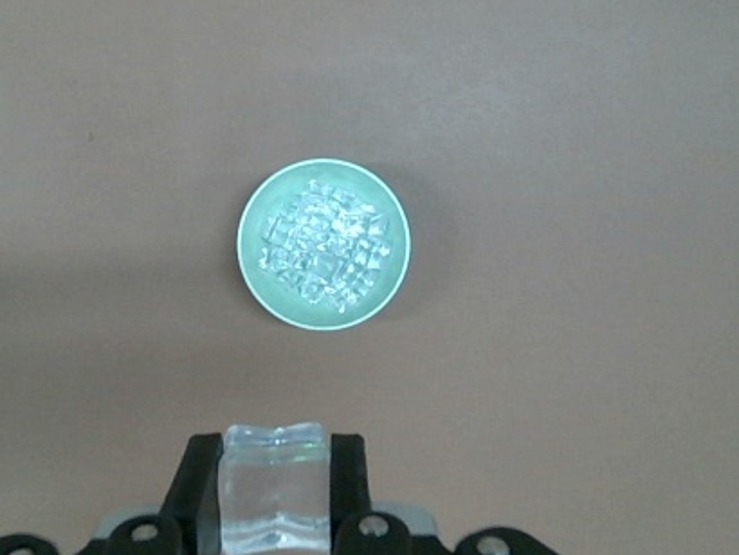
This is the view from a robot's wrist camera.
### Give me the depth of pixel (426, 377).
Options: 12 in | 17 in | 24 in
24 in

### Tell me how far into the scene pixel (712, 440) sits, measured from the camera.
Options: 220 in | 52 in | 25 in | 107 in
25 in

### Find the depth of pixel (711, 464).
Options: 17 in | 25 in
25 in

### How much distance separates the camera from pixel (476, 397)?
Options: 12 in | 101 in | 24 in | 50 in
24 in

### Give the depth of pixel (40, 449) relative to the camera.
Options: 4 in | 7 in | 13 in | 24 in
24 in

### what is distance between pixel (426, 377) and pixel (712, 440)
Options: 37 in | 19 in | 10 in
10 in

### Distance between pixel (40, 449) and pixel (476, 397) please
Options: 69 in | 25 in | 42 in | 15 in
15 in

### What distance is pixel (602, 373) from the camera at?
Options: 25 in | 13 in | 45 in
25 in

